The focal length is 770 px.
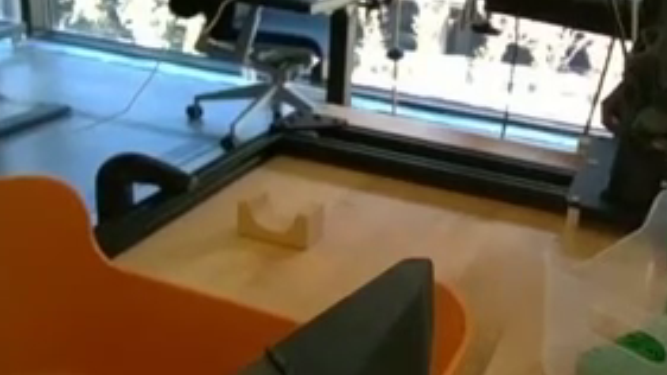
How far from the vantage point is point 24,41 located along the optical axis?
13.970ft

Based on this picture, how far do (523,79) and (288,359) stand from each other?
3273mm

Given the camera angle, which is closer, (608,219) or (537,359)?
(537,359)

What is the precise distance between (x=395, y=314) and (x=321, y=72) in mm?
3146

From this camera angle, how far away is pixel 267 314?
41.0 centimetres

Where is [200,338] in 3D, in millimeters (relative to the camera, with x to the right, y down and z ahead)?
(-67, 79, 432)

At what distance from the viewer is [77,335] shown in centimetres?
46.1

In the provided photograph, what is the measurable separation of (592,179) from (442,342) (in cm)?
44.3

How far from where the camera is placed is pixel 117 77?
3942 millimetres

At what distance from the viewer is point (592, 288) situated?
0.434 metres

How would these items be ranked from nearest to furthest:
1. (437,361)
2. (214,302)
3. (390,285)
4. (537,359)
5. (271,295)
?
(390,285) → (437,361) → (214,302) → (537,359) → (271,295)

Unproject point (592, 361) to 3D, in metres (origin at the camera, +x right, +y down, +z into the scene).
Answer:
(0.158, 0.108, 0.451)

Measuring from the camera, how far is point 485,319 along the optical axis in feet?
1.801

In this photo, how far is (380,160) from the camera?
78.2 cm

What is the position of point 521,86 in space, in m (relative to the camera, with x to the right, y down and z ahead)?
(0.806, -0.434, 3.220)

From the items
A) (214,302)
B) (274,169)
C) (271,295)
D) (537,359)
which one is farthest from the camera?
(274,169)

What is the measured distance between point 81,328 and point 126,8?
11.802 ft

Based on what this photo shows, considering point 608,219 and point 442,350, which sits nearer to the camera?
point 442,350

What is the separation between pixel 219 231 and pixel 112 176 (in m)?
0.111

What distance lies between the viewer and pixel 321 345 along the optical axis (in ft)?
0.264

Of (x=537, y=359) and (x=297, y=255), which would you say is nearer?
(x=537, y=359)

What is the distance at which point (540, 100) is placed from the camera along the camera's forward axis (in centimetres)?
319.1

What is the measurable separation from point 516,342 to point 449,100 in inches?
114.61
